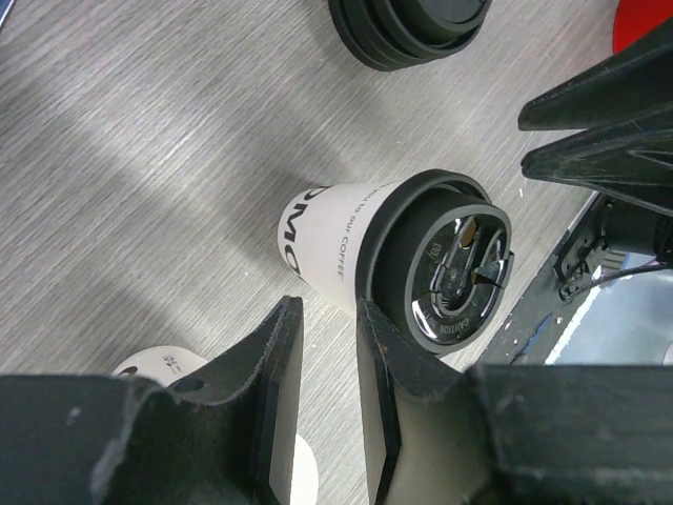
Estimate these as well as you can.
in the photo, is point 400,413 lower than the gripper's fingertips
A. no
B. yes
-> B.
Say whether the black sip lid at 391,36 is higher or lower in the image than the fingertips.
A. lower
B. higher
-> B.
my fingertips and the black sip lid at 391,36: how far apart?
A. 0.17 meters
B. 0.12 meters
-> A.
